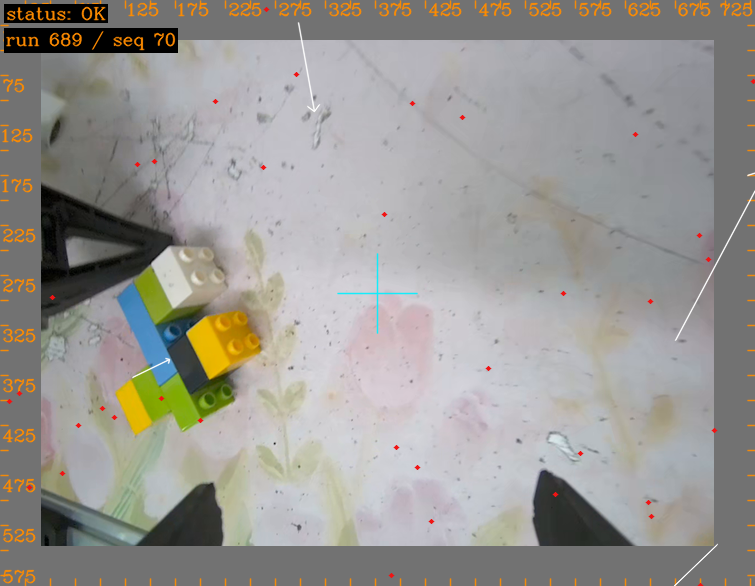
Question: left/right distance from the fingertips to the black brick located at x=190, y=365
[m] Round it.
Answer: About 0.12 m left, I think.

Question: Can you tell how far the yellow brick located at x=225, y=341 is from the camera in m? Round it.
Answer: The camera is 0.23 m from the yellow brick located at x=225, y=341.

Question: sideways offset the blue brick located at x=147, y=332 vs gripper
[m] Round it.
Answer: Just about 0.15 m left.

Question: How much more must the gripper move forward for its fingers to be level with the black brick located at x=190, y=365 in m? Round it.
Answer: Roughly 0.13 m.

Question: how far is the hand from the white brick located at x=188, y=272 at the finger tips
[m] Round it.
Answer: The gap is 0.20 m.

